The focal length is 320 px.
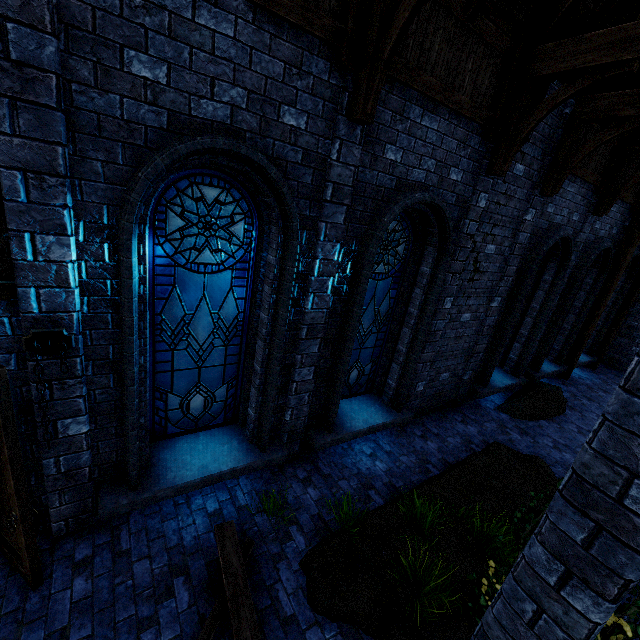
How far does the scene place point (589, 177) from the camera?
743cm

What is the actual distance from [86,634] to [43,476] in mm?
1658

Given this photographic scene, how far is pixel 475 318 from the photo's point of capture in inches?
287

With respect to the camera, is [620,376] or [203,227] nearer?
[203,227]

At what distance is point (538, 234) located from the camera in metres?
7.33

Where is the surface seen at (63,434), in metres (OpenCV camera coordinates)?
(-2.78, 1.24, 3.47)

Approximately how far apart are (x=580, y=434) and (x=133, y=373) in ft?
33.7

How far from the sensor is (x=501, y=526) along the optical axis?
498cm

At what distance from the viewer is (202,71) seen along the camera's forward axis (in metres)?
2.96

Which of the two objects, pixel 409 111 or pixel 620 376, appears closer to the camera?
pixel 409 111

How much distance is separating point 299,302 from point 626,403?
348 cm

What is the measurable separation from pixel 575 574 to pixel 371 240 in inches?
150

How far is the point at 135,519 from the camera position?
4.25 metres

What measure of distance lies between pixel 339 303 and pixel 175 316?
232cm

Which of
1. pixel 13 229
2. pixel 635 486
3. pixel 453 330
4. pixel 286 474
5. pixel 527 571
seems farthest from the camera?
pixel 453 330

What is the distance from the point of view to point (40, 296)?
2906mm

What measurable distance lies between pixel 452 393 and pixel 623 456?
6645 millimetres

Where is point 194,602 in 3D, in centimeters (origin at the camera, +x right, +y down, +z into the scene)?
(-139, 312, 354)

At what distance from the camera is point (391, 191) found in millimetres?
4637

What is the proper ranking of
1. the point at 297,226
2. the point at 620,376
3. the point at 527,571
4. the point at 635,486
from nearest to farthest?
1. the point at 635,486
2. the point at 527,571
3. the point at 297,226
4. the point at 620,376

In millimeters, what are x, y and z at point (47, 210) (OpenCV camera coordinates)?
(-2307, -927, 2709)

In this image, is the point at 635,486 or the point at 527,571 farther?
the point at 527,571

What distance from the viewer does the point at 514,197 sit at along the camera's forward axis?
6.29 meters
